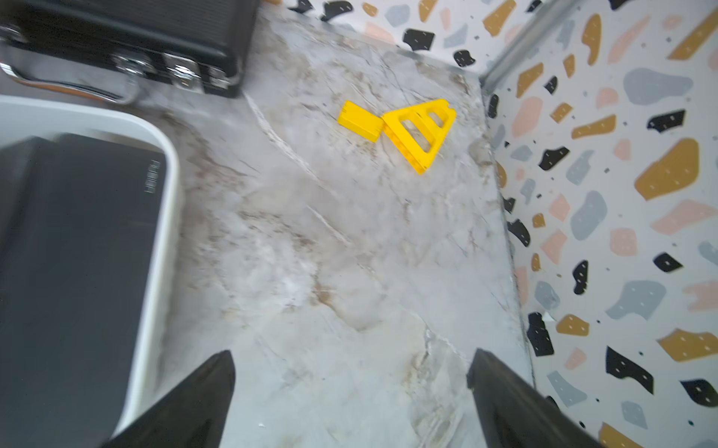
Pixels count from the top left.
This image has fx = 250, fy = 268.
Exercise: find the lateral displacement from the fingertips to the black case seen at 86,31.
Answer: 9.8 inches to the left.
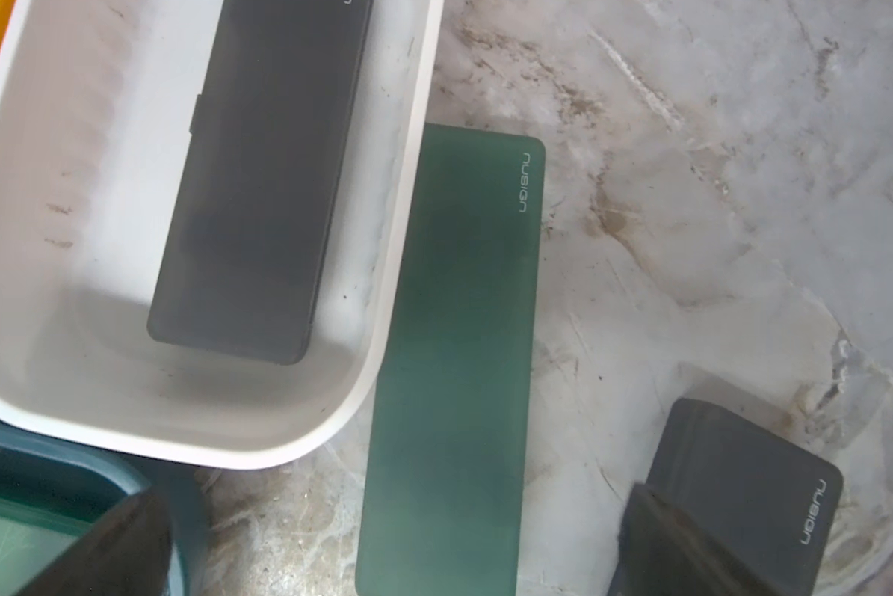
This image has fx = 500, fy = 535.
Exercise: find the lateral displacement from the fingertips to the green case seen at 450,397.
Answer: 0.8 inches to the right.
